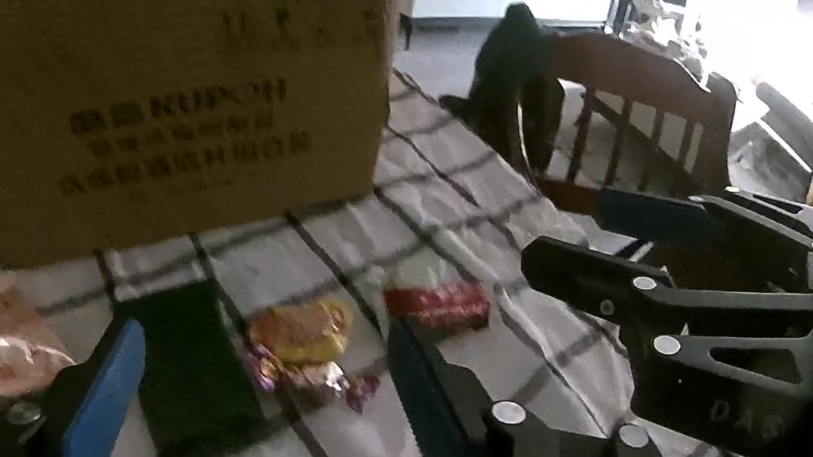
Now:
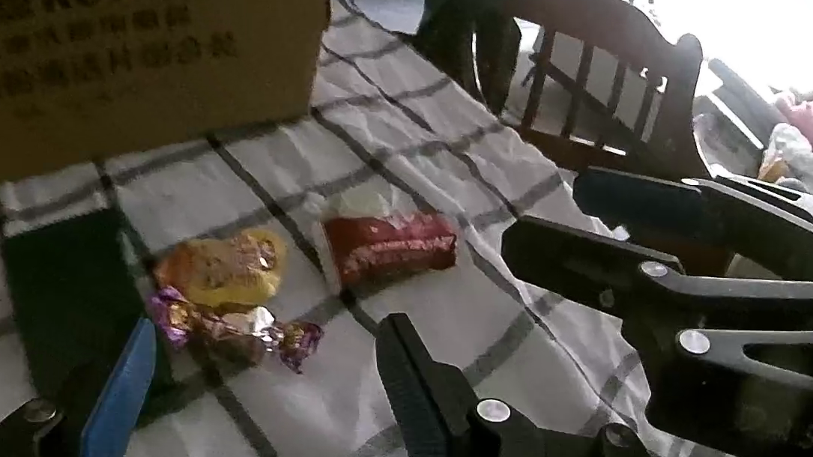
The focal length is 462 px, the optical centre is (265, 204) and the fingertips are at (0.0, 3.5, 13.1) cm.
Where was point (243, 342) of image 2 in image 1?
[318, 389]
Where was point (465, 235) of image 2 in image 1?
[499, 301]
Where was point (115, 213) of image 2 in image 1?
[212, 284]
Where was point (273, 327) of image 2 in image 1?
[342, 377]
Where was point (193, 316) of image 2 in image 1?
[279, 369]
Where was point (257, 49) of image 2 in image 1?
[328, 145]
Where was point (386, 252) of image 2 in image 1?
[431, 317]
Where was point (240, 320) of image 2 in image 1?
[316, 372]
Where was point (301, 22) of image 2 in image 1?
[365, 121]
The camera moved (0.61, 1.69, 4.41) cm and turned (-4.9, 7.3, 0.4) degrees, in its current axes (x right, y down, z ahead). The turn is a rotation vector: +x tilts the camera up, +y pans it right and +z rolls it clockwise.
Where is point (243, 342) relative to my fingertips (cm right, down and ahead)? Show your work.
Same point in image 1: (318, 389)
Lens distortion: too large to triangulate
Depth ≈ 14.4 cm
Right of the camera = (x − centre x) × depth ÷ focal length = (243 − 265) × 14.4 ÷ 462 = -0.7 cm
Down from the camera = (y − centre y) × depth ÷ focal length = (342 − 204) × 14.4 ÷ 462 = 4.3 cm
Offset = (right, down, depth) − fingertips = (-0.7, 4.3, 14.4) − (0.0, 3.5, 13.1) = (-0.7, 0.8, 1.3) cm
Would closing now pinch that exact spot? maybe
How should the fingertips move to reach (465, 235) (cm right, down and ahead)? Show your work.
Same point in image 1: (499, 301)
Lens distortion: too large to triangulate
Depth ≈ 18.9 cm
Right of the camera ≈ 8.8 cm
Down from the camera ≈ 1.4 cm
Offset = (right, down, depth) − fingertips = (8.8, 1.4, 18.9) − (0.0, 3.5, 13.1) = (8.8, -2.1, 5.8) cm
Would closing now pinch that exact spot? no
